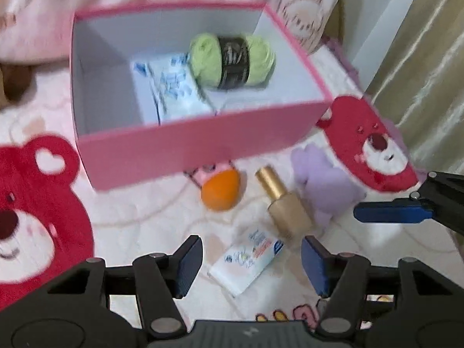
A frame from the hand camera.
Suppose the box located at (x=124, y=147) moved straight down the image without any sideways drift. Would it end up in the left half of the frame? Yes
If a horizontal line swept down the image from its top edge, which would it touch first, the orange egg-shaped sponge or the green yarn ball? The green yarn ball
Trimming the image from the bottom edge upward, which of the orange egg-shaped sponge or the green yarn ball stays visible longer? The green yarn ball
